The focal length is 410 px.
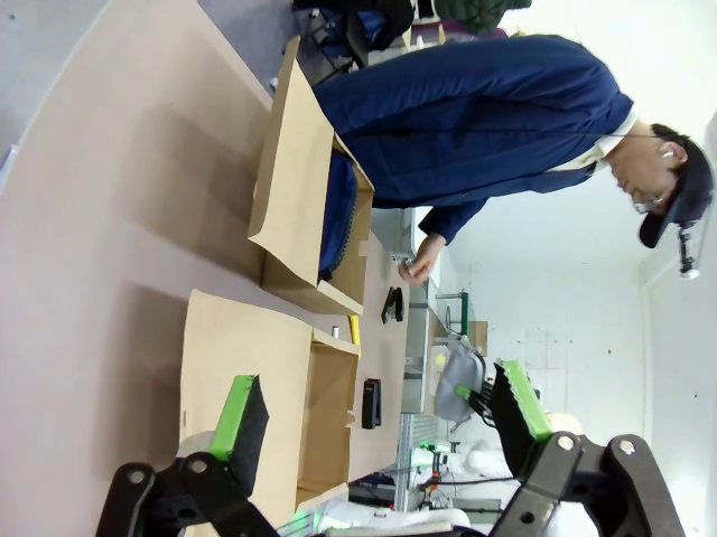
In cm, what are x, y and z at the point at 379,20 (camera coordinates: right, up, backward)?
(12.4, 150.2, -208.1)

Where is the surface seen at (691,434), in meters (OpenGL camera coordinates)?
(2.490, -1.198, -2.118)

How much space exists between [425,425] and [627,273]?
2.472m

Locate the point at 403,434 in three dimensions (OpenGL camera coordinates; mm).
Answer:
(242, -852, -2041)

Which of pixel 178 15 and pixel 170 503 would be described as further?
pixel 178 15

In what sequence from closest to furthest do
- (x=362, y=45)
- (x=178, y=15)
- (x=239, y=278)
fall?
(x=178, y=15), (x=239, y=278), (x=362, y=45)

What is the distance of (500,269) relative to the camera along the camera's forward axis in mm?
3738

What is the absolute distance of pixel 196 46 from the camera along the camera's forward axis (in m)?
0.408

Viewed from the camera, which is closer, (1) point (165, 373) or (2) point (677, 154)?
(1) point (165, 373)

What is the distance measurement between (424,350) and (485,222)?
151.7cm

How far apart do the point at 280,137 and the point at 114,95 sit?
0.575ft

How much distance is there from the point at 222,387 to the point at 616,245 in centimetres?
365.2

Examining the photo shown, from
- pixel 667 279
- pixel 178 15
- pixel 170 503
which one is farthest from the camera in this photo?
pixel 667 279

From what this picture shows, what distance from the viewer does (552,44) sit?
564 millimetres

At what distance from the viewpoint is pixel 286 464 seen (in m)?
0.430

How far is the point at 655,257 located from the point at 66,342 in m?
3.981

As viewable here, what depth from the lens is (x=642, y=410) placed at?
276.5 cm

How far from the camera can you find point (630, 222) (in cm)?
279.9

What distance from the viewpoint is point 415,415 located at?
2145 mm

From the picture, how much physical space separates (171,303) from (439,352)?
6.869 ft

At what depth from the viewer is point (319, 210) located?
20.68 inches

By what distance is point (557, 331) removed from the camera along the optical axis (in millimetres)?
3327

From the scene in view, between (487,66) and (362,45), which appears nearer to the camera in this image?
(487,66)
